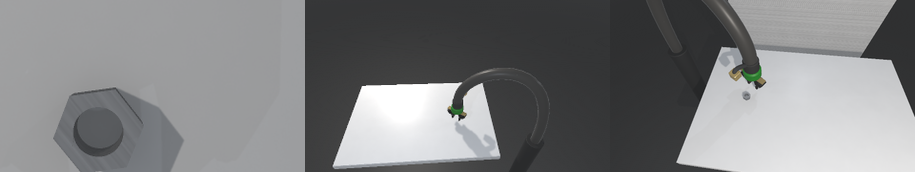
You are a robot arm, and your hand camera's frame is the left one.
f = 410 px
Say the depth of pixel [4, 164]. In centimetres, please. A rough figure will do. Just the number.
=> 14
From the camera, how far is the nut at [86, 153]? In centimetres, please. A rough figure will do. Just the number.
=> 13
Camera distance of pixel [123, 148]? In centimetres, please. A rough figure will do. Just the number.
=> 13
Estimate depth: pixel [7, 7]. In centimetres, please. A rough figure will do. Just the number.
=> 14
